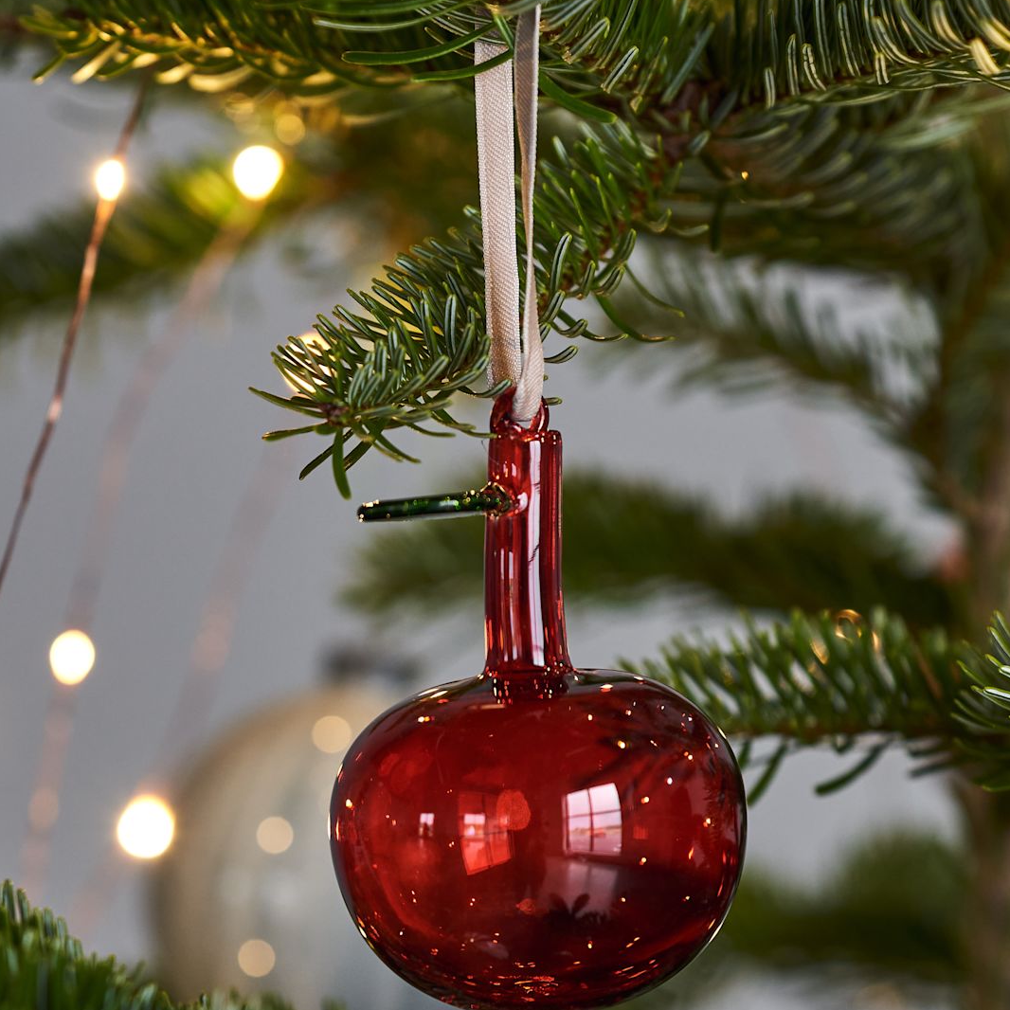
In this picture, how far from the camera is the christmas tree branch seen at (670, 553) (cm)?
60.4 cm
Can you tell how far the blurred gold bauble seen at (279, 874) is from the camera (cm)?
63.1 cm
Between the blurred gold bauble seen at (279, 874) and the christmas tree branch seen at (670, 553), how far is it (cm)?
12.5 cm
